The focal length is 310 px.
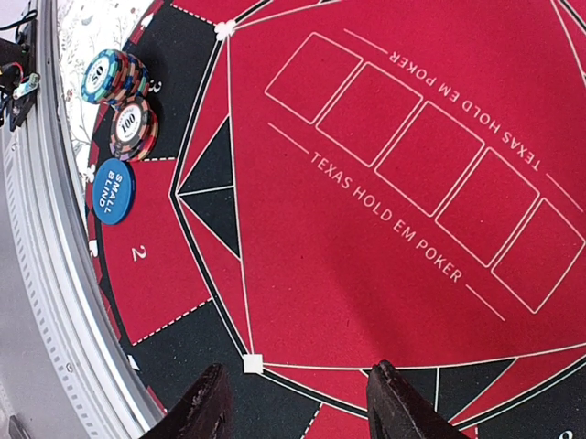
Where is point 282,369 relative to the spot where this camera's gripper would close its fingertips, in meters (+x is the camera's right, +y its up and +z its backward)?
(-0.008, -0.031, -0.064)

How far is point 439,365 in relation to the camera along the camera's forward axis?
131 millimetres

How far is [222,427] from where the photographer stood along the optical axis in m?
0.08

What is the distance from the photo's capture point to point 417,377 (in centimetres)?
13.5

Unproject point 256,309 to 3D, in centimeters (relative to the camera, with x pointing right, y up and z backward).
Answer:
(-2.0, -5.0, -16.3)

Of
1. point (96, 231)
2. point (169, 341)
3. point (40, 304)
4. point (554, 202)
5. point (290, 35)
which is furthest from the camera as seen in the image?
point (40, 304)

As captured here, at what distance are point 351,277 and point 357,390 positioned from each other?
6.3cm

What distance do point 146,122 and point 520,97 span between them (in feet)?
0.71

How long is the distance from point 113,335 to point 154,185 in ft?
0.46

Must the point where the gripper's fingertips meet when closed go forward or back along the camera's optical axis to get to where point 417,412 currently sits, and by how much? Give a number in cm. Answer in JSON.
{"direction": "back", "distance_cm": 3.3}

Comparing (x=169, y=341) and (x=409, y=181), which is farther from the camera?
(x=169, y=341)

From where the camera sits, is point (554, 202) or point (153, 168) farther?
point (153, 168)

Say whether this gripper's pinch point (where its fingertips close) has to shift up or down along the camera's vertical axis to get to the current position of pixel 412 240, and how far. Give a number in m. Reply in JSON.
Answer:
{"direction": "up", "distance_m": 0.042}

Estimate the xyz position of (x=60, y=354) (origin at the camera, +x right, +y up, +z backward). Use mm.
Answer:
(-240, -141, -237)

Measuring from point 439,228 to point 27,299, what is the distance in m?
0.41

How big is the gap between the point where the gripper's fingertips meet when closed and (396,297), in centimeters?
6.8

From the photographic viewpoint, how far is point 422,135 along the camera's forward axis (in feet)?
0.45

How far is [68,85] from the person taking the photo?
0.24 meters

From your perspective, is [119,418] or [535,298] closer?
[535,298]

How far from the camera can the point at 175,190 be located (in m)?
0.18

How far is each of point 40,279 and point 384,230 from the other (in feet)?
1.08

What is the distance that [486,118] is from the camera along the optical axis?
0.12 m

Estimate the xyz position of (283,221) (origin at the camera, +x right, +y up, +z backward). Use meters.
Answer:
(-0.006, -0.002, -0.158)

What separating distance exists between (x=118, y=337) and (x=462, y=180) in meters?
0.25

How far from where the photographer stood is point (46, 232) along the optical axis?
0.24 meters

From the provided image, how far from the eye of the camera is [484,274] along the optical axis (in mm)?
126

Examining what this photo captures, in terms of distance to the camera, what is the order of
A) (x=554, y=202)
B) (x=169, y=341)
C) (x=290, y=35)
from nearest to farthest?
(x=554, y=202), (x=290, y=35), (x=169, y=341)
